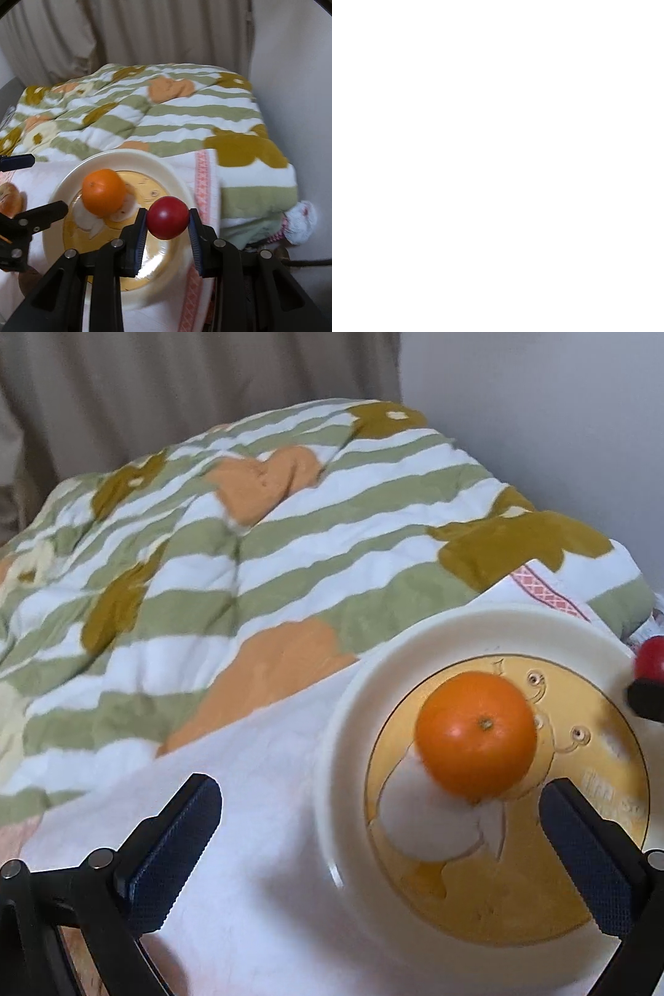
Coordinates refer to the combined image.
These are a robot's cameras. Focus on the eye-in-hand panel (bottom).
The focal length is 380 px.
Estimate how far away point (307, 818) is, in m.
0.18
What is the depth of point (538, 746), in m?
0.19
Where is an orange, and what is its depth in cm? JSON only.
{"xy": [478, 735], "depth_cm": 15.3}
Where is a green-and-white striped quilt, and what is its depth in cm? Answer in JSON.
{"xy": [201, 572], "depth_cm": 48.3}
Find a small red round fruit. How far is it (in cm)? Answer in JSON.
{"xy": [661, 660], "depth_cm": 13.5}
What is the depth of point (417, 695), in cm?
20.7
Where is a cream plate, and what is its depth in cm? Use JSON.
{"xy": [348, 726], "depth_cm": 17.7}
